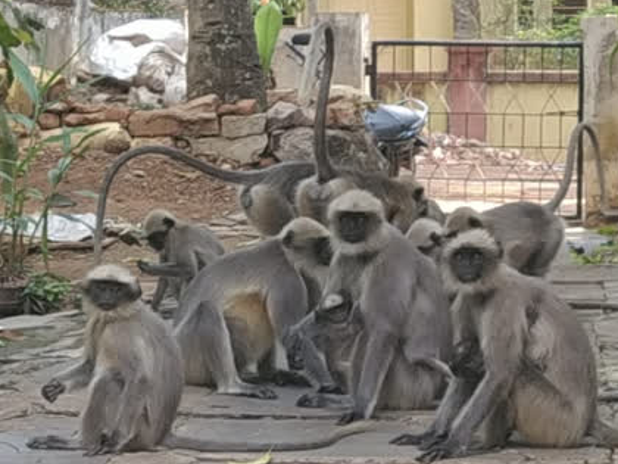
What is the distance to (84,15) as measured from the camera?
1565cm

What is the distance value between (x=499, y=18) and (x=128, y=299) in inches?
706

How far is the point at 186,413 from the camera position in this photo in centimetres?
645

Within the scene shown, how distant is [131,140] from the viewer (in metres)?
13.1

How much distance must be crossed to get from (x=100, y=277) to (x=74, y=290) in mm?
3834

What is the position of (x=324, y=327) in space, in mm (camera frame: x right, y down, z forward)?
(58, 360, 6624)

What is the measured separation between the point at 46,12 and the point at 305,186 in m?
7.11

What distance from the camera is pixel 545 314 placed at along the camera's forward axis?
5.62 metres

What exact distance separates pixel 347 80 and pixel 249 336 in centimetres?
906

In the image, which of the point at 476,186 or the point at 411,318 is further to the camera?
the point at 476,186

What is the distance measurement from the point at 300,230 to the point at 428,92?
1342cm

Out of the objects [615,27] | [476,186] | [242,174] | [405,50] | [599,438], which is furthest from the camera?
[405,50]

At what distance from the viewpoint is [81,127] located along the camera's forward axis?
13204 mm

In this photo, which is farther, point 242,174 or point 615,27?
point 615,27

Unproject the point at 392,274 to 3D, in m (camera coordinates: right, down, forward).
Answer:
(0.29, 0.15, 6.22)

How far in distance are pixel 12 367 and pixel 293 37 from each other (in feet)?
27.2

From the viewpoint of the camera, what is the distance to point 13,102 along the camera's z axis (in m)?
13.6

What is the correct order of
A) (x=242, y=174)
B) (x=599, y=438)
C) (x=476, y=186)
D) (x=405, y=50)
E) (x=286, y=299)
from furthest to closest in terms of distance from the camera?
1. (x=405, y=50)
2. (x=476, y=186)
3. (x=242, y=174)
4. (x=286, y=299)
5. (x=599, y=438)

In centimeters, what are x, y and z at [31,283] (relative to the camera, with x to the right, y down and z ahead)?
(-144, 27, 906)

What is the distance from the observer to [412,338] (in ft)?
20.8

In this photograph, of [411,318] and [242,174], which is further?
[242,174]

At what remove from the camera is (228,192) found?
12.8 m

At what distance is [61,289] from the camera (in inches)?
362
